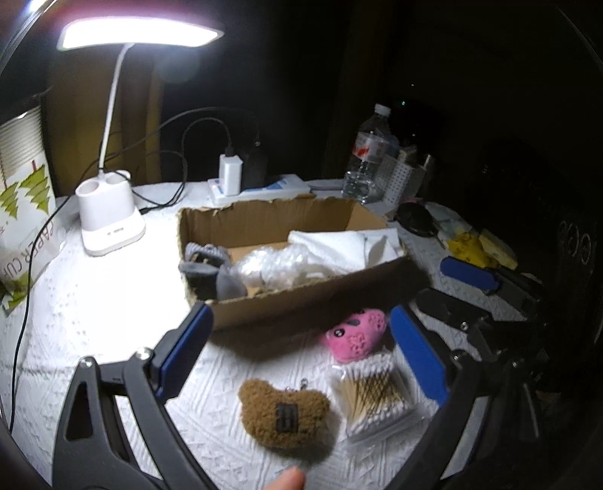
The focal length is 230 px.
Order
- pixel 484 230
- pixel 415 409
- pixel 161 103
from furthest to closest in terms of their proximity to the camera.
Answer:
pixel 484 230
pixel 161 103
pixel 415 409

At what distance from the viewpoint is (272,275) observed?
19.7cm

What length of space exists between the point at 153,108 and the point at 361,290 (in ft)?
1.71

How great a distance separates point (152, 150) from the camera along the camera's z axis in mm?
420

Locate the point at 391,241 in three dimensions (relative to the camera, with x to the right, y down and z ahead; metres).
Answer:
(0.122, -0.001, 0.290)

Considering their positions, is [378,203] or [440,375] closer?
[440,375]

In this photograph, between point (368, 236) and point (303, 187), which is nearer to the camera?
point (368, 236)

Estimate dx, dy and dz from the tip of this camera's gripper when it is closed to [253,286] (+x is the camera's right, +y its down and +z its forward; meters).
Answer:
(-0.042, 0.005, 0.074)

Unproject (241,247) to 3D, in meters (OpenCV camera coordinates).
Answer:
(-0.078, 0.007, 0.302)

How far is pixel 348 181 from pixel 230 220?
0.31 metres

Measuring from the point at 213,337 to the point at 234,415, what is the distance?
0.261ft

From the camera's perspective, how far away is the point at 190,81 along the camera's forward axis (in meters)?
0.38

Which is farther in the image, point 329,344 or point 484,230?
point 484,230

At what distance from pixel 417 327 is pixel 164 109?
0.56 m

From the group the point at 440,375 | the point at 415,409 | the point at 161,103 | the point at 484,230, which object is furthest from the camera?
the point at 484,230

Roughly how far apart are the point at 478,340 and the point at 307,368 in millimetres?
156

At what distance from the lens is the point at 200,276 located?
0.595 ft

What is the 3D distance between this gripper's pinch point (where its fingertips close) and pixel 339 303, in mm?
155

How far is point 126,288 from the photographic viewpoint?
0.20 m

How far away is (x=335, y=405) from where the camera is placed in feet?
0.56

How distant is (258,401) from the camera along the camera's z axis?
0.14 metres

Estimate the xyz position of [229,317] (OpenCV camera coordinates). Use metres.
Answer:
(-0.062, 0.066, 0.190)

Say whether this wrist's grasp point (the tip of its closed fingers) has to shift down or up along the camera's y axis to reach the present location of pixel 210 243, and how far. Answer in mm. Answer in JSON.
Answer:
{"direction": "up", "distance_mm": 34}

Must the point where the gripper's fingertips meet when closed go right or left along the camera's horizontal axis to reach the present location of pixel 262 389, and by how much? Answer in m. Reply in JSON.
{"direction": "left", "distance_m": 0.029}

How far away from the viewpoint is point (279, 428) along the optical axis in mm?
126

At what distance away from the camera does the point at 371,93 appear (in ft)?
2.92

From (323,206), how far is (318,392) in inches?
9.58
